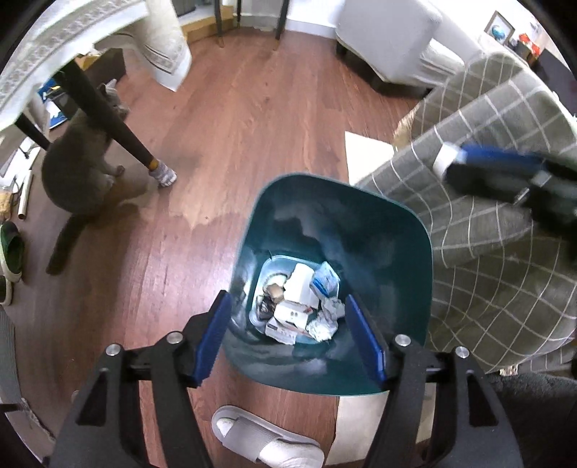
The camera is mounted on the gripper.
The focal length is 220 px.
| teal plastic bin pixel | <408, 230> |
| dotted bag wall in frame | No. |
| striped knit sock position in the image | Not found. |
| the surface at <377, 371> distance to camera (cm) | 6.4 |
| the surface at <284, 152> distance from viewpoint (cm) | 59.3 |
